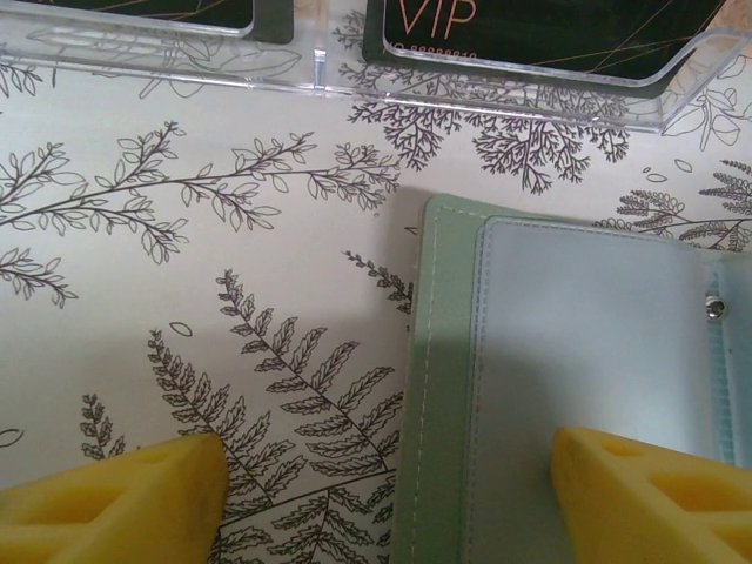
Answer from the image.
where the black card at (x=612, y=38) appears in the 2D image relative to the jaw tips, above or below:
above
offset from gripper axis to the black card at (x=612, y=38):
0.06 meters to the right and 0.08 meters up
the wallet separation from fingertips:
0.04 meters
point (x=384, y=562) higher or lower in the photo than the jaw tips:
lower
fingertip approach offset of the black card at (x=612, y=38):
0.06 meters
